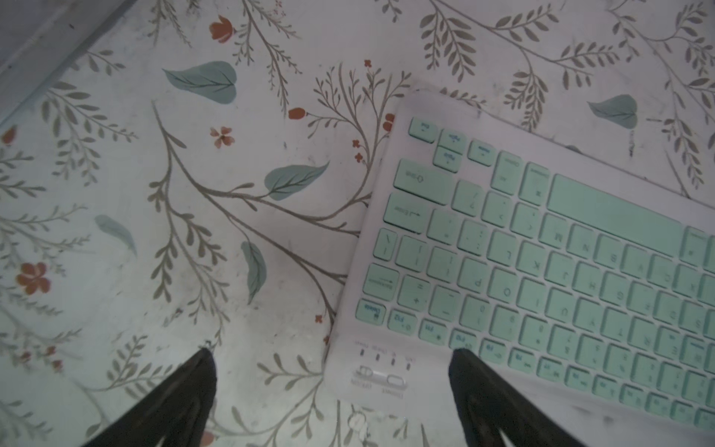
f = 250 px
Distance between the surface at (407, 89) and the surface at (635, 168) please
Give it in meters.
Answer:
Just about 0.134 meters.
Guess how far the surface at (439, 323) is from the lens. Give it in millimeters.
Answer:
I'd say 126 millimeters.
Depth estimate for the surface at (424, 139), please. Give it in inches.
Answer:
About 5.1 inches from the camera.
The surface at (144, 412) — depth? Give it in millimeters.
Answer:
Its depth is about 65 millimeters.
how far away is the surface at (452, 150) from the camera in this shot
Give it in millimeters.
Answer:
About 131 millimeters.
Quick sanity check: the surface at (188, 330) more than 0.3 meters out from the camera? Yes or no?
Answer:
No.
